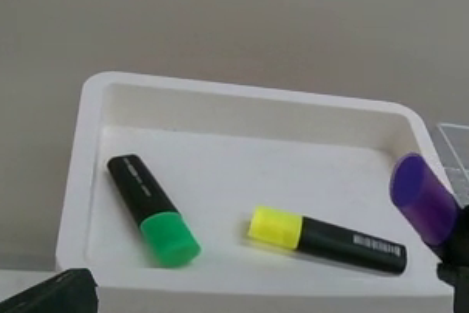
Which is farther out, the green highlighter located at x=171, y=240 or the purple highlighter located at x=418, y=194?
The green highlighter.
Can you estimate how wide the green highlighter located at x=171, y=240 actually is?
Around 2.4 centimetres.
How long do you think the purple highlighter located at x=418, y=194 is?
Around 3.6 centimetres.
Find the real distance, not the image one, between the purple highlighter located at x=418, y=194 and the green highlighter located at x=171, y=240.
Around 17.3 centimetres.
